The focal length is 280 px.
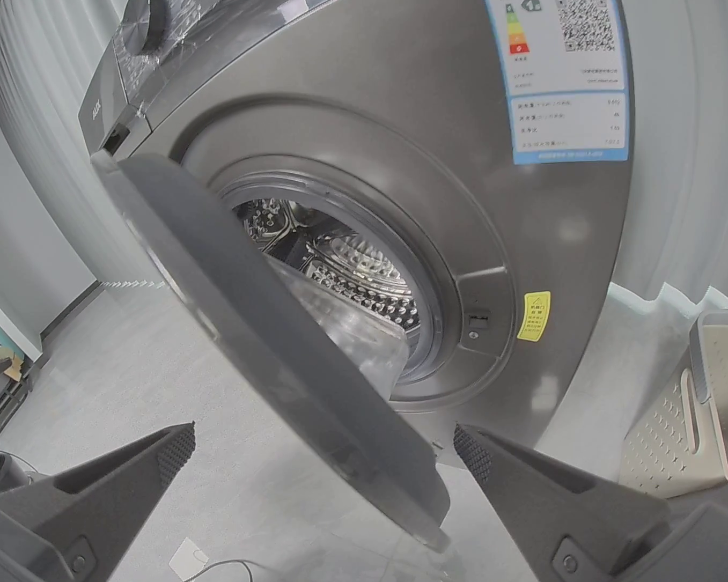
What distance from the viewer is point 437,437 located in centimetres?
44.5

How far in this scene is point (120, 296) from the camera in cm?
204.5

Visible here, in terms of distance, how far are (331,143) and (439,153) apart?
75mm

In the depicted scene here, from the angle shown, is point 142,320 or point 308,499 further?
point 142,320

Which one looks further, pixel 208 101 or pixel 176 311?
pixel 176 311

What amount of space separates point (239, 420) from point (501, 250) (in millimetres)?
867

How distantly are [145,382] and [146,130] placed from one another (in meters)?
1.268

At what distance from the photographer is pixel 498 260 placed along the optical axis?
0.196 metres

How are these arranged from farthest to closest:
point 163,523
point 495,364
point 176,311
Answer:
point 176,311 > point 163,523 > point 495,364

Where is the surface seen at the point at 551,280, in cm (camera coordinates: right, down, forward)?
(13.6, -0.7, 18.5)

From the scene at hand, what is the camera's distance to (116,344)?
1.372 metres

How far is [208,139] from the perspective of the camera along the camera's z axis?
0.212m

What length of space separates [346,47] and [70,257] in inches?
156.29

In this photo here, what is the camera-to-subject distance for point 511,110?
0.413 ft

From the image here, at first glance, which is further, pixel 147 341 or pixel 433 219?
pixel 147 341

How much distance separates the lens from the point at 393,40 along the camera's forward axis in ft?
0.391

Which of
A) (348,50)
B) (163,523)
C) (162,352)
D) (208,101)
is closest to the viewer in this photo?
(348,50)

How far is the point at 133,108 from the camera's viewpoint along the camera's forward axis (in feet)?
0.642

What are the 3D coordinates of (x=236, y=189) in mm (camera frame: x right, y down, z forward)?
(-122, -101, 245)

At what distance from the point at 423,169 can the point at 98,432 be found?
5.086 feet

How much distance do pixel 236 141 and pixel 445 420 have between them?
1.437 ft

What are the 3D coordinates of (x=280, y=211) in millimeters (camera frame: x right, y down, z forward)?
(-196, -192, 632)

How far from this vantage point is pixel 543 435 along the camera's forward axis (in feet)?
1.079
